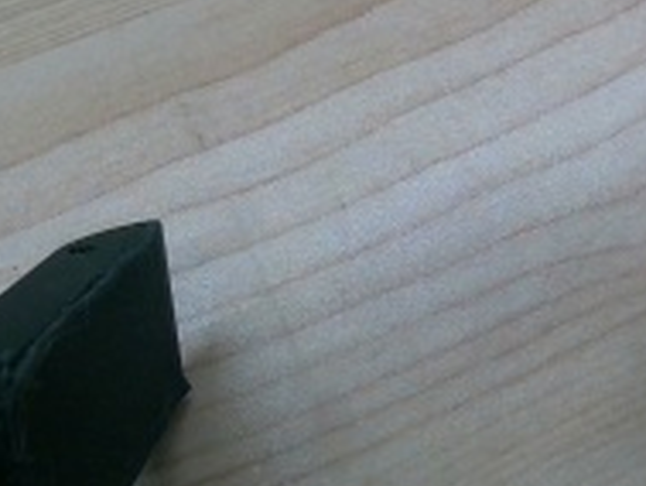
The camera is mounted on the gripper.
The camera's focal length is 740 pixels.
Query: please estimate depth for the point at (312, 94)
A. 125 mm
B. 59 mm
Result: A
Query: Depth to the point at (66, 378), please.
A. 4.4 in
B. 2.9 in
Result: B
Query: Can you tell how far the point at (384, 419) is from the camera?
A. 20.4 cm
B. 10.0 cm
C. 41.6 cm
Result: B
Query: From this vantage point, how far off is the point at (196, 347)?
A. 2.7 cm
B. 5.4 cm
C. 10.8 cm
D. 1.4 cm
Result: C
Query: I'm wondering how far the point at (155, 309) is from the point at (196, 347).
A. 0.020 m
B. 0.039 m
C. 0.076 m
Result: A
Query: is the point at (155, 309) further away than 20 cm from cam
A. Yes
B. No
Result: B
